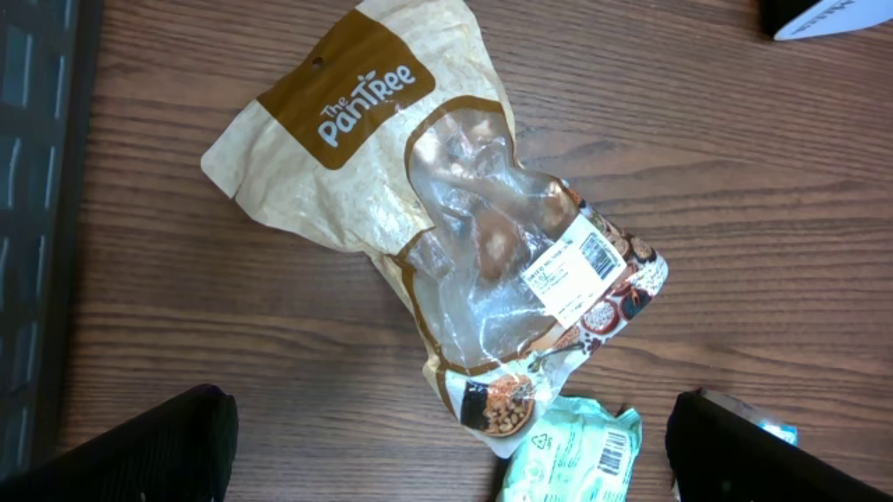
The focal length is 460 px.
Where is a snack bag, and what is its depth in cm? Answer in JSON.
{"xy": [360, 159], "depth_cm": 19.9}
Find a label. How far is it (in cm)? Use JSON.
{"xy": [572, 274], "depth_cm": 23.3}
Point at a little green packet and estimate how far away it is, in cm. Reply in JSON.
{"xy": [578, 451], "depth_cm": 25.8}
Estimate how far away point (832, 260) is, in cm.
30.5
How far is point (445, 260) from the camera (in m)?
0.22
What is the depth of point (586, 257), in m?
0.23
